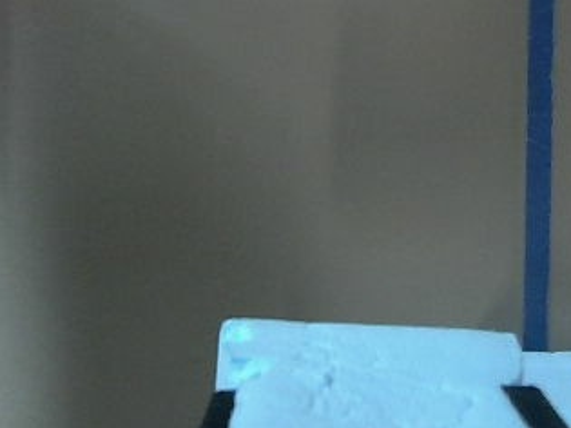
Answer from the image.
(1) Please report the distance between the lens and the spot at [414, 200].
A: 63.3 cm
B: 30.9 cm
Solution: B: 30.9 cm
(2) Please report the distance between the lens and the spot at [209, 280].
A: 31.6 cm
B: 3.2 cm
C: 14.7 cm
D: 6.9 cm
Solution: A: 31.6 cm
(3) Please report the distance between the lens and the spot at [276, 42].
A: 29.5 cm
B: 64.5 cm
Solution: A: 29.5 cm
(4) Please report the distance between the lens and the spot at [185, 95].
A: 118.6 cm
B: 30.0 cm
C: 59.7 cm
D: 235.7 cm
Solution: B: 30.0 cm
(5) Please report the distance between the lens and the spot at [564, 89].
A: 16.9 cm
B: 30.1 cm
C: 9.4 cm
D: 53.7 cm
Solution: B: 30.1 cm
